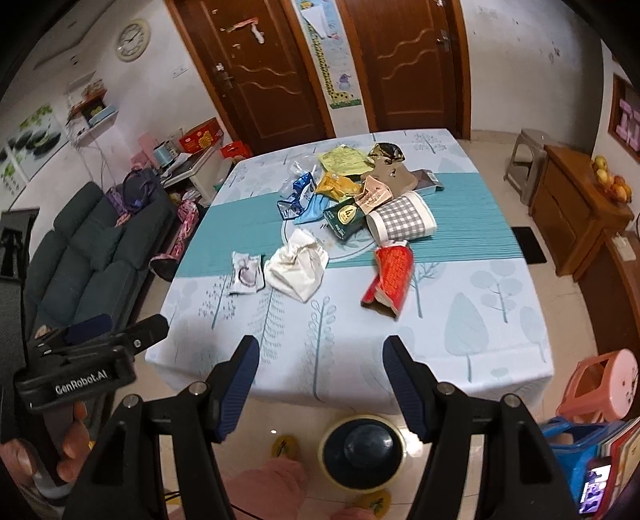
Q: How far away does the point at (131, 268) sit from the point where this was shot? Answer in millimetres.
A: 1280 millimetres.
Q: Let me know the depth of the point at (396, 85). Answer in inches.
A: 59.7 inches.
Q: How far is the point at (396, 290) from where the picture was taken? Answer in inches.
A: 10.6 inches.
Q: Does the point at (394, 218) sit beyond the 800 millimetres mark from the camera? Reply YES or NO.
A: NO.
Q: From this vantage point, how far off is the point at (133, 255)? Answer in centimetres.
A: 131.1 centimetres.
